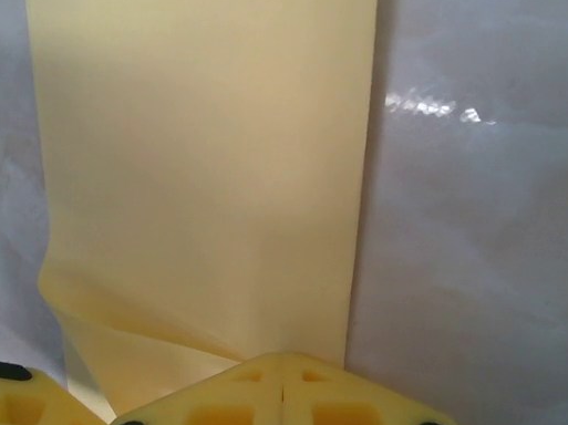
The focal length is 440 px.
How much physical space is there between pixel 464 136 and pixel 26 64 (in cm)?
11.0

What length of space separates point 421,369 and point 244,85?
61mm

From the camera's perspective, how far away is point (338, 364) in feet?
0.282

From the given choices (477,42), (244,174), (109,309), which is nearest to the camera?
(477,42)

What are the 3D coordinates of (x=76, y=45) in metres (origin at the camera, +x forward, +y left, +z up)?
(0.103, 0.049, 0.040)

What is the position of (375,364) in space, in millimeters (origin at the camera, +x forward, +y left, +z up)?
(82, -17, -29)

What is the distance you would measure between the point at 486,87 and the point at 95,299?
0.351ft

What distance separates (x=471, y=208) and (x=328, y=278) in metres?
0.029

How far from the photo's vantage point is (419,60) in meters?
0.066

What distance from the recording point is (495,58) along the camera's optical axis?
0.061 m

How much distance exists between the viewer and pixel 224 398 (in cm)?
7.0

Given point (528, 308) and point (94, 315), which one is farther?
point (94, 315)

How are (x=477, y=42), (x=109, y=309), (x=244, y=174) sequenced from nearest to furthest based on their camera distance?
(x=477, y=42), (x=244, y=174), (x=109, y=309)

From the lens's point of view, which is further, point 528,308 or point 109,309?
point 109,309

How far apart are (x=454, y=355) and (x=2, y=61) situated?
13.3 centimetres

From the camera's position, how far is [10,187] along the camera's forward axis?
13.0cm

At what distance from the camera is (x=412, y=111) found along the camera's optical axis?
0.068 metres

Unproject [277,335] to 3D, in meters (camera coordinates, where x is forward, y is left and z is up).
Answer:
(0.092, 0.001, -0.026)

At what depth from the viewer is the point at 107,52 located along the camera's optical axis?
0.098 m

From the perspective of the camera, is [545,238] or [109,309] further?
[109,309]

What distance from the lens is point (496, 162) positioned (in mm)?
64

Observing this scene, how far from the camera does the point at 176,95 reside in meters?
0.091
